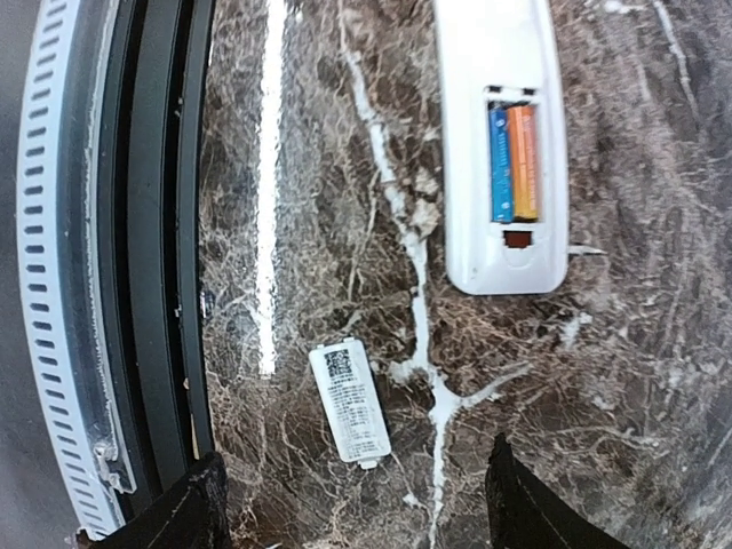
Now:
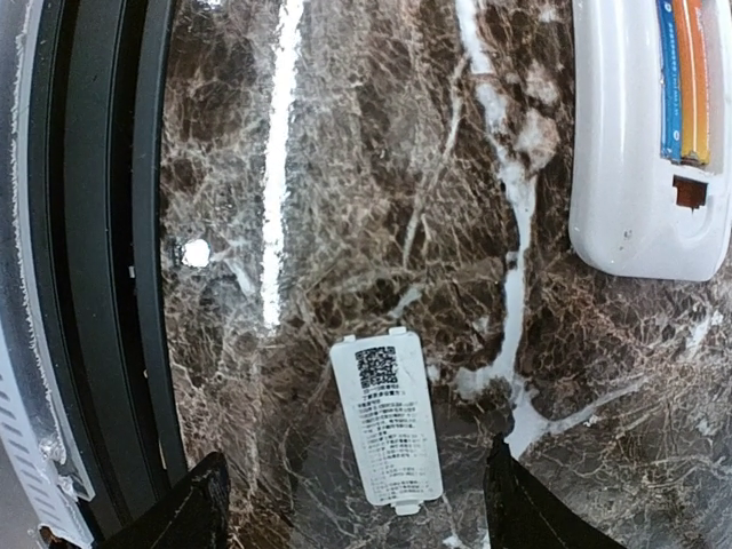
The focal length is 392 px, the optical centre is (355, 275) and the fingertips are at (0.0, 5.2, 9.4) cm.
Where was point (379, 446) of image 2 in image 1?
[344, 417]
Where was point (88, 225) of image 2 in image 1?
[147, 281]
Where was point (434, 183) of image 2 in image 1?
[362, 250]
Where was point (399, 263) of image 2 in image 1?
[346, 298]
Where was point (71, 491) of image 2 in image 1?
[118, 485]
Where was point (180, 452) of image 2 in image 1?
[210, 438]
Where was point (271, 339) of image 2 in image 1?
[272, 350]
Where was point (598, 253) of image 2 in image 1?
[460, 282]
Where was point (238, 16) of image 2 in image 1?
[241, 151]
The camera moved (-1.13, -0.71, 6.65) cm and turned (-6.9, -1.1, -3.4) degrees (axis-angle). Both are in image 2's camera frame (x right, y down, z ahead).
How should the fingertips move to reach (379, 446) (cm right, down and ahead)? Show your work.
Match in image 1: (344, 417)
Lens distortion: small
Without the rotation = (344, 417) rotated by (6.9, 1.1, 3.4) degrees = (345, 365)
Shift in y = 365 - 446 = -81 px
Pixels from centre = 365 - 275 = 90 px
Depth = (focal length · move down - pixels from centre · move ahead) / shift = (392 · (-0.71) - 90 · 6.65) / (-81) = (-278.32 - 598.5) / (-81) = -876.82 / (-81) = 10.8 cm
Right of the camera ≈ 0.7 cm
Down from the camera ≈ 5.1 cm
From the fingertips = (right, down, depth) - fingertips = (0.7, 5.1, 10.8) - (0.0, 5.2, 9.4) = (0.7, -0.1, 1.4) cm
Between the fingers? maybe
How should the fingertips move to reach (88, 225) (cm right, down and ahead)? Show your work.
Match in image 1: (147, 281)
Lens distortion: too large to triangulate
Estimated depth ≈ 10.2 cm
Right of the camera ≈ -8.3 cm
Down from the camera ≈ -1.5 cm
From the fingertips = (right, down, depth) - fingertips = (-8.3, -1.5, 10.2) - (0.0, 5.2, 9.4) = (-8.3, -6.7, 0.8) cm
Between the fingers? no
